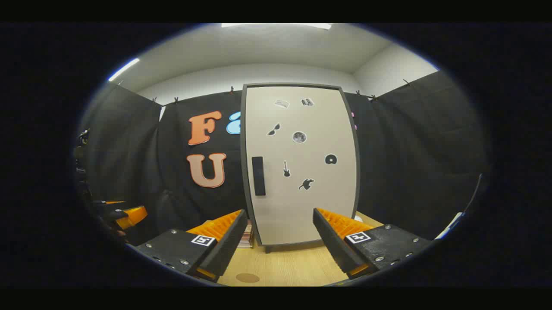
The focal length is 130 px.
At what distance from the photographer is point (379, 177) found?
981 mm

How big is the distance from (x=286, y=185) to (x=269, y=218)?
0.150m

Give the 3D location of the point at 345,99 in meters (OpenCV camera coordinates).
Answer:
(0.253, -0.276, 0.362)

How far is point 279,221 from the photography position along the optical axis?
16.68 inches

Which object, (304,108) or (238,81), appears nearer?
(304,108)

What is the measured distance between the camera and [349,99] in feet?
3.285

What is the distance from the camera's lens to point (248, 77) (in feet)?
3.079

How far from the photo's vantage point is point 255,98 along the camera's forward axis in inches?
15.24

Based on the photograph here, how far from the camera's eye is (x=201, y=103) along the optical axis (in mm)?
780

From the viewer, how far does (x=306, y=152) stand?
1.295ft

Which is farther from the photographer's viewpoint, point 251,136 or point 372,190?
point 372,190

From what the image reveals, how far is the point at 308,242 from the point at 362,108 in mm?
1423

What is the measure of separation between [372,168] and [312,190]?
101.5cm

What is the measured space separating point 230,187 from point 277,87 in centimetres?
83.2

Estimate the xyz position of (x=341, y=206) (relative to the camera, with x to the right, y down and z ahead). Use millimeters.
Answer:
(238, 168, 407)

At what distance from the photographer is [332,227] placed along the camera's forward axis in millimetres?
96

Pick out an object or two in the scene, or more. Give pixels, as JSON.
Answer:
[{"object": "coaster", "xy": [247, 277]}]
